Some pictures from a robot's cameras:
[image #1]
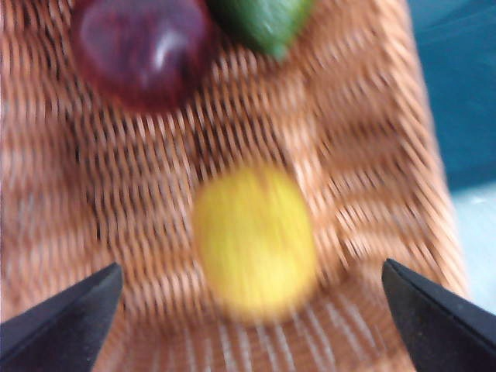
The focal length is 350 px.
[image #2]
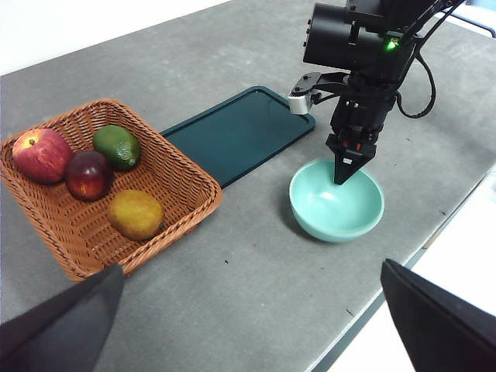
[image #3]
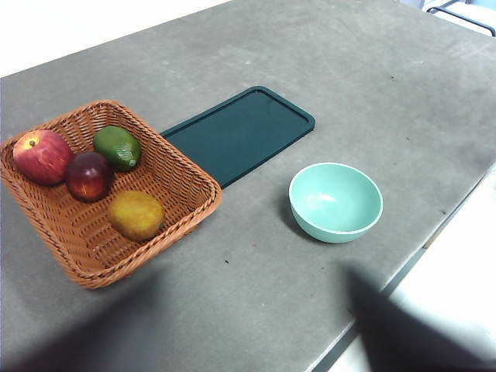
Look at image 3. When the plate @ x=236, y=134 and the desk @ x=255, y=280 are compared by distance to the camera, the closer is the desk.
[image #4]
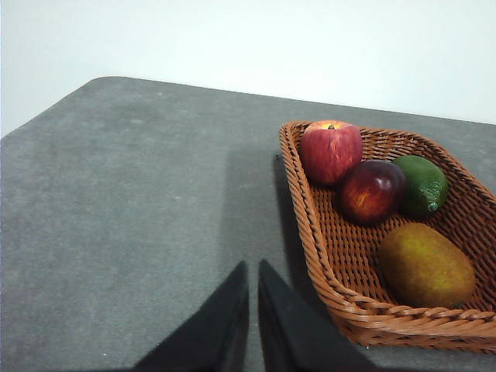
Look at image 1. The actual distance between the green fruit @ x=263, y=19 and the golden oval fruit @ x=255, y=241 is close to 0.098 metres.
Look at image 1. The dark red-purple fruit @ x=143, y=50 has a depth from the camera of 0.138 metres.
